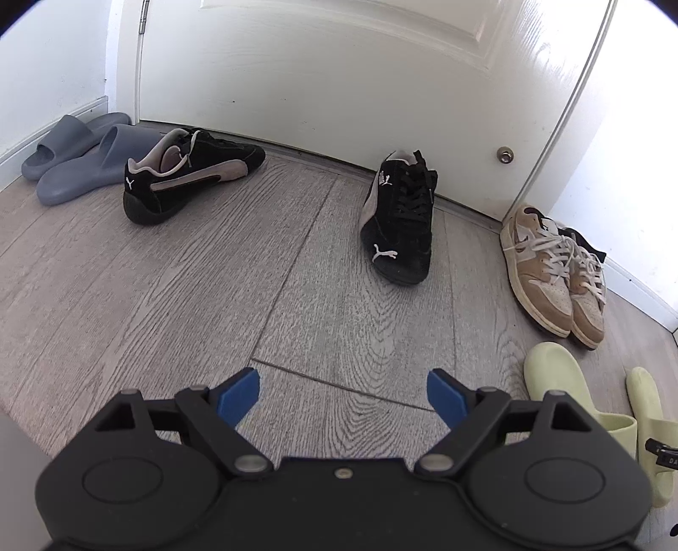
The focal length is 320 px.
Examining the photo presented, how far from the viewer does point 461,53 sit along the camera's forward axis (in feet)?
1.157

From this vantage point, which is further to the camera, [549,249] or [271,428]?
[549,249]

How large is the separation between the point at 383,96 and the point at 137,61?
50.9 centimetres

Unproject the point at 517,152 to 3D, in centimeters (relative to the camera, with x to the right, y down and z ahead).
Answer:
(29.4, -24.4, 44.4)

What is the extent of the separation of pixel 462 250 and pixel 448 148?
0.177 meters

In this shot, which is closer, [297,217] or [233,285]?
[233,285]

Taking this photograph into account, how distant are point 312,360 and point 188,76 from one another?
0.560 meters

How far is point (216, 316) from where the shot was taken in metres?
0.277

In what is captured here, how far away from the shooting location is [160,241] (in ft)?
1.042

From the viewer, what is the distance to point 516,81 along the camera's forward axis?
0.359 metres

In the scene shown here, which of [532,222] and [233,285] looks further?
[532,222]

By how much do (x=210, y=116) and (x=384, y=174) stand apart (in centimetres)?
36.3

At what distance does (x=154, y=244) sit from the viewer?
1.019ft

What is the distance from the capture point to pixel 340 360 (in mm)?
283

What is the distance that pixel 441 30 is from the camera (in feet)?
1.093

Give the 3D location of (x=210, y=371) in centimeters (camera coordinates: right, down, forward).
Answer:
(-11.3, 6.5, 24.0)

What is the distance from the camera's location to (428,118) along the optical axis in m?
0.445
